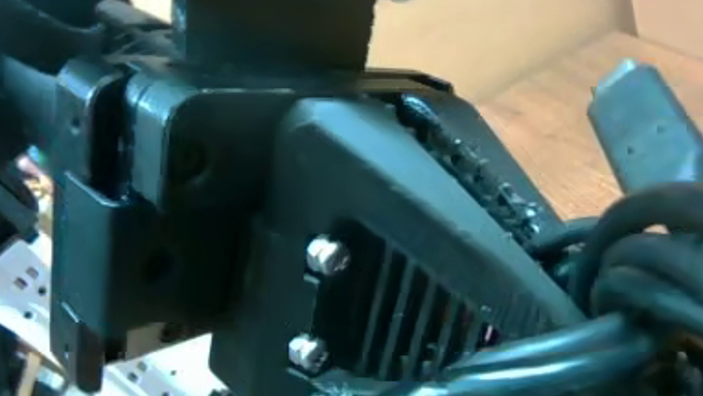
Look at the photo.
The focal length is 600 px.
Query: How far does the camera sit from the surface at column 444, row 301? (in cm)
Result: 10.0 cm
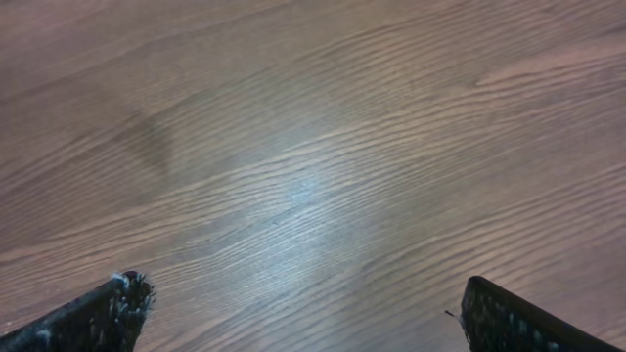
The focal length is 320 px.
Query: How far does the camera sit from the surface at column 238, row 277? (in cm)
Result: 37.4 cm
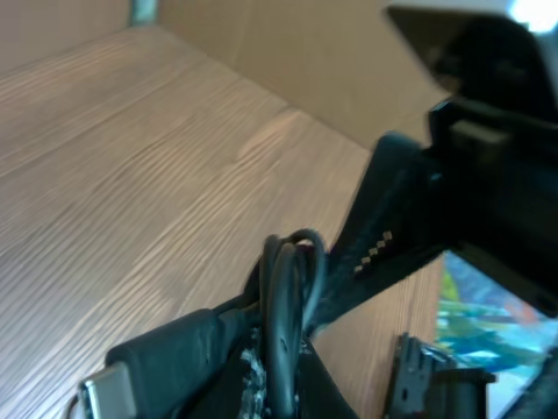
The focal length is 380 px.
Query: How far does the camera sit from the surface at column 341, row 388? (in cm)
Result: 47.4 cm
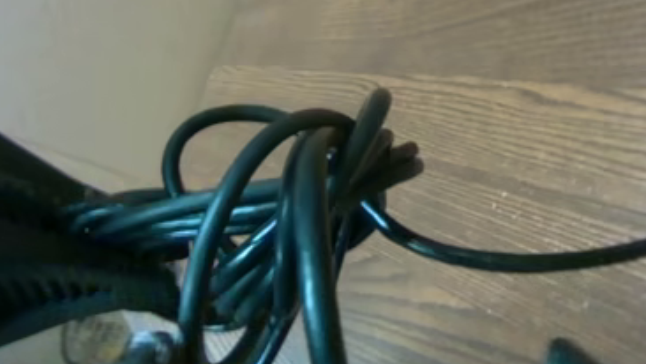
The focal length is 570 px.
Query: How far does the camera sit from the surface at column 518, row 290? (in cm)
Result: 36.3 cm
